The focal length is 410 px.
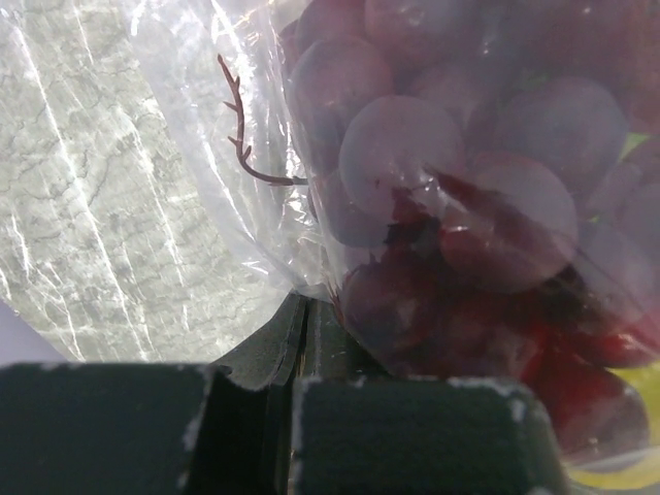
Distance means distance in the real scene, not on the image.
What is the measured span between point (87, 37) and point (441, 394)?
16.1cm

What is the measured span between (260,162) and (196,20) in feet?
0.163

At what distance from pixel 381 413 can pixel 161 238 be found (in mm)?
174

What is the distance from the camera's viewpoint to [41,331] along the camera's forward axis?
0.247 m

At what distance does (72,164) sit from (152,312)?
0.088m

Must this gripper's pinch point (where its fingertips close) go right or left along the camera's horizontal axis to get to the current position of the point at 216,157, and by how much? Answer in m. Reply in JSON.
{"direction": "left", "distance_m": 0.037}

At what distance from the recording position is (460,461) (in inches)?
1.15

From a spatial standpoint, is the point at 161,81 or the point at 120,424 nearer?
the point at 120,424

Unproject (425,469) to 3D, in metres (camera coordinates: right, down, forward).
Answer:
(0.007, 0.016, 0.029)

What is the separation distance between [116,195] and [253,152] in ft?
0.227

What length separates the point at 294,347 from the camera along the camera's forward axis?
0.092 meters

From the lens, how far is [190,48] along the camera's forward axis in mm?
132

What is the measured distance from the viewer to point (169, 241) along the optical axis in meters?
0.185

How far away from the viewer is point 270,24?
12.3 centimetres

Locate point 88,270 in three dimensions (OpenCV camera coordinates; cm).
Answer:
(-12.4, 1.1, 20.6)

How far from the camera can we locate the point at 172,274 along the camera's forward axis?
19.8cm

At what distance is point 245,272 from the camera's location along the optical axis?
0.620 feet

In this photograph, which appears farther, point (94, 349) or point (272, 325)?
point (94, 349)

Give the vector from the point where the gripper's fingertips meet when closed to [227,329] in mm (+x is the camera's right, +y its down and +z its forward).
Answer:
(-49, 25, 68)

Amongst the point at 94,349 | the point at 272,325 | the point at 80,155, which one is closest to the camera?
the point at 272,325

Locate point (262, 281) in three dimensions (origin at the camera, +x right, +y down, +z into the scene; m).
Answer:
(-0.031, 0.015, 0.191)

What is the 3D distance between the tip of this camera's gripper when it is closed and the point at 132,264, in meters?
0.104

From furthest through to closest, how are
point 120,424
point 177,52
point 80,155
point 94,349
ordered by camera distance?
point 94,349, point 80,155, point 177,52, point 120,424

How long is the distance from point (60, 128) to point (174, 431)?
0.558 ft

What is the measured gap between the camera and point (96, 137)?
0.518 feet

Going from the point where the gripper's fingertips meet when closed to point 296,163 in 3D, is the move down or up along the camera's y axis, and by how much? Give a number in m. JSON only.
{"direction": "up", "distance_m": 0.050}

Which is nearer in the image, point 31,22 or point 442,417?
point 442,417
